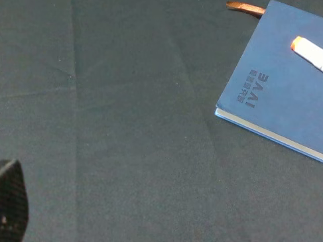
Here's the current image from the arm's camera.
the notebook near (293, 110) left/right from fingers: right 4.2 in
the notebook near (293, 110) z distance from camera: 14.8 in
